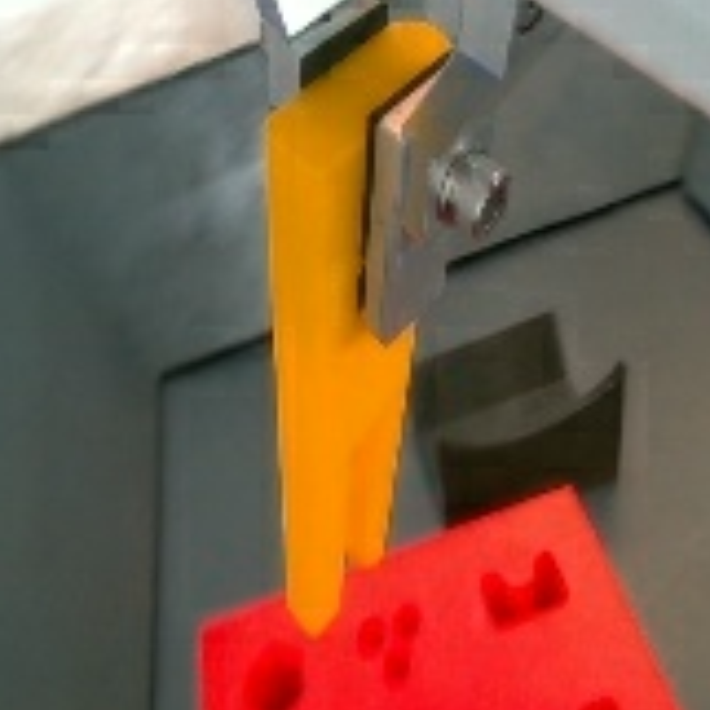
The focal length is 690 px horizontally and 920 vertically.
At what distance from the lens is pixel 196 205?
2.105ft

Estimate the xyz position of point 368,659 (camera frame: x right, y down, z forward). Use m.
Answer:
(0.007, 0.124, 0.369)

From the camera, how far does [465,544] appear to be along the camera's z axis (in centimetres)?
40.2

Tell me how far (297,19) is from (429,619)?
301 millimetres

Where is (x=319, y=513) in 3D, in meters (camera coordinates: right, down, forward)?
(-0.010, 0.033, 0.191)

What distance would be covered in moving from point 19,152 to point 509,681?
1.871ft

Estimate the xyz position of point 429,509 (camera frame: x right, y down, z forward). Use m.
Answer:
(0.052, 0.082, 0.487)

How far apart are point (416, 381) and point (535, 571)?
16.1 centimetres

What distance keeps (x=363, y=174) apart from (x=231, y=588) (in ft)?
1.29

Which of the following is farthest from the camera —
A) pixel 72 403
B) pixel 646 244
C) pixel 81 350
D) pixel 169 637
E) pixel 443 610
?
pixel 646 244

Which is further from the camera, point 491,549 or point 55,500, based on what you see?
point 55,500

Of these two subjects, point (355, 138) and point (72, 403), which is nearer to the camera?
point (355, 138)

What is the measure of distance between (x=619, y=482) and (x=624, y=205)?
0.853 ft

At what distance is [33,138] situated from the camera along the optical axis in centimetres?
66.6

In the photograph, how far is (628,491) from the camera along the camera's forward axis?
466mm

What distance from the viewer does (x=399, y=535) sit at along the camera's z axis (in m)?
0.48

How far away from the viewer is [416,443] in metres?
0.52

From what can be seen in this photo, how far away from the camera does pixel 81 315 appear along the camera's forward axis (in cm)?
60.2

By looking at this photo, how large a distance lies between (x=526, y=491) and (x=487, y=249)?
0.24 metres

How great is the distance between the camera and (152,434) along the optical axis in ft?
1.89

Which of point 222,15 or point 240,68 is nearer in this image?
point 240,68

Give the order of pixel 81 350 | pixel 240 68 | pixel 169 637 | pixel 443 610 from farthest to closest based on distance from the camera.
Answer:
pixel 240 68 > pixel 81 350 > pixel 169 637 > pixel 443 610

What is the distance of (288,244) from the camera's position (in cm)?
13.2
